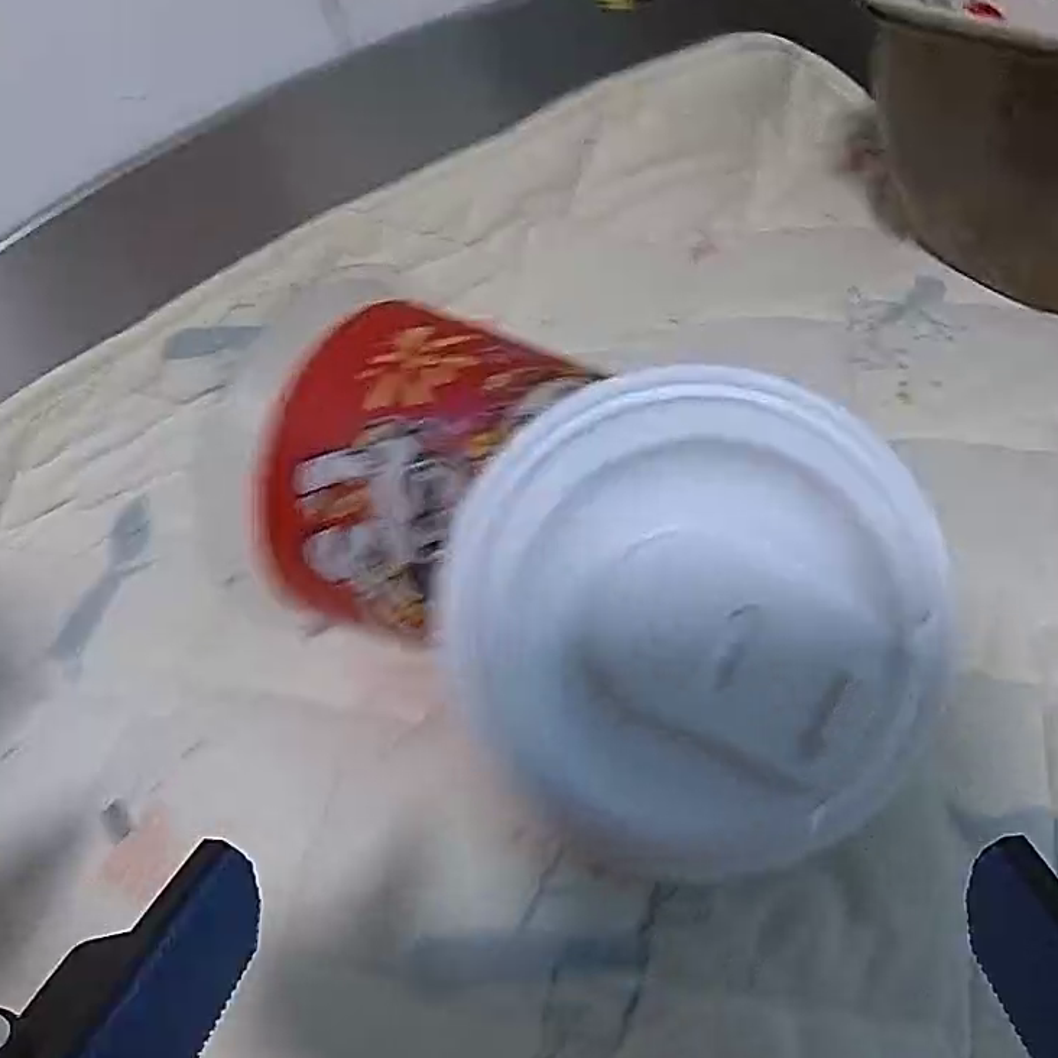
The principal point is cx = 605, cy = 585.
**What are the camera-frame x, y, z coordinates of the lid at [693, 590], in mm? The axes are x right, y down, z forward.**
[14, -2, 143]

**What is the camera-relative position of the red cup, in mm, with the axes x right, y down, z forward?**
[-39, -39, 166]

